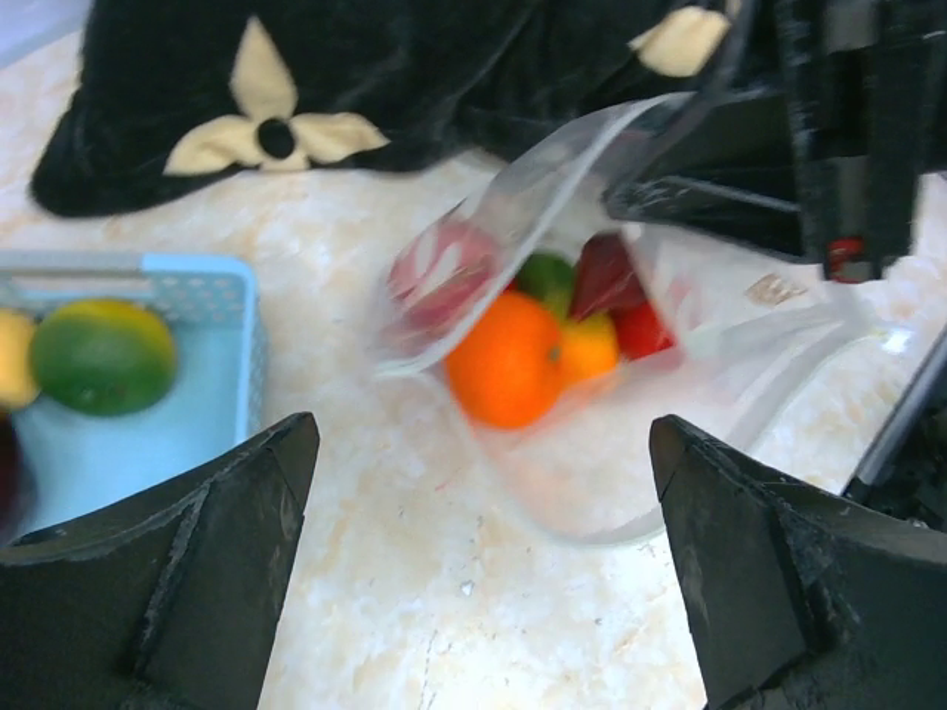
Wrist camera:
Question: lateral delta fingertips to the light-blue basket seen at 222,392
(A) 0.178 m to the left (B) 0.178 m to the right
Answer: (A) 0.178 m to the left

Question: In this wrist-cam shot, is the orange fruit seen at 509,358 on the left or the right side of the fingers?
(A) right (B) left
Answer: (A) right

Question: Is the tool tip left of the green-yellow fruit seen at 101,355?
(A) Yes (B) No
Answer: (B) No

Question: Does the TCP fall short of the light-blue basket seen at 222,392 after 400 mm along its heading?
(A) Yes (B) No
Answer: (B) No

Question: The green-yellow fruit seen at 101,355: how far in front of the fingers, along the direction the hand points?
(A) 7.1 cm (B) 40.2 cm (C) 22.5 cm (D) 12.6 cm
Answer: (D) 12.6 cm

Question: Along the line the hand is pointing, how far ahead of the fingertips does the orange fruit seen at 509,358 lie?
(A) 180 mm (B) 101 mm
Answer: (B) 101 mm

